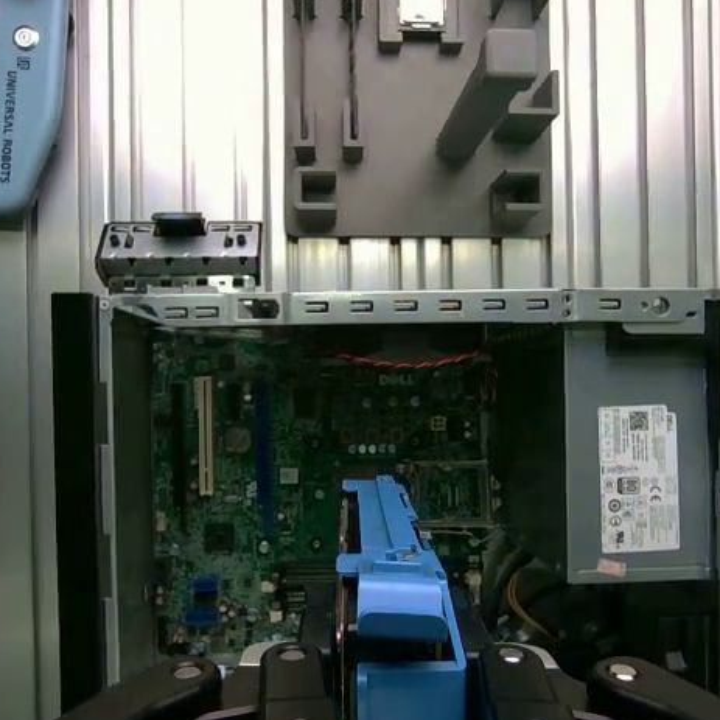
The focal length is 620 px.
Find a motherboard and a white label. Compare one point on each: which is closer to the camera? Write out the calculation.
Motherboard: pixel (263, 426), depth: about 45.4 cm
White label: pixel (639, 481), depth: about 32.4 cm
Compare the depths: 32.4 < 45.4
Closer to the camera: white label
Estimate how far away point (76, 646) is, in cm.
29.6
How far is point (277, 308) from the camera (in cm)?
30.1
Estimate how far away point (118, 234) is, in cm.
34.3
